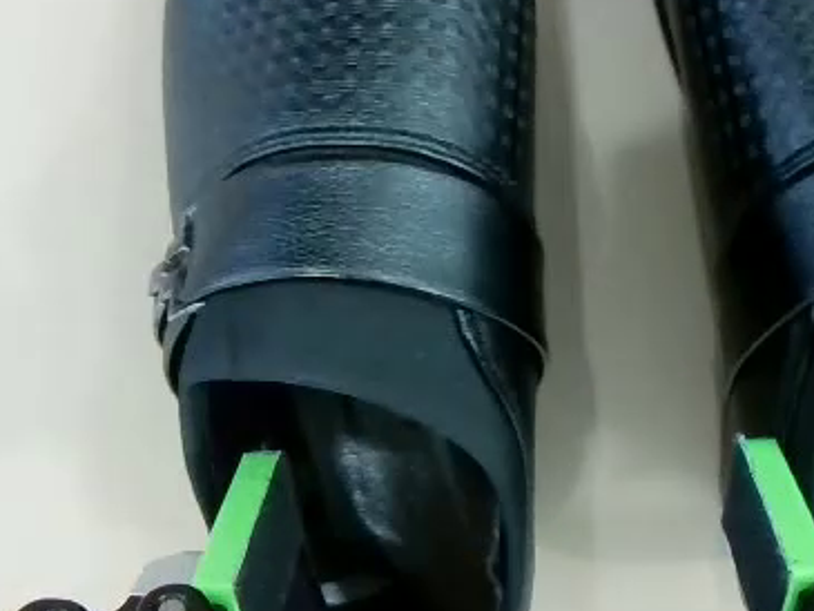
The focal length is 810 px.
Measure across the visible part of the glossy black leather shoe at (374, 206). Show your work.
Real size ≈ 7.1 cm
Edges: (172, 206), (529, 206)
Size in pixels = 529 − 172 = 357 px
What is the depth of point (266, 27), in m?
0.15
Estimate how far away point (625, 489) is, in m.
0.24
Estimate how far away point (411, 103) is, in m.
0.14
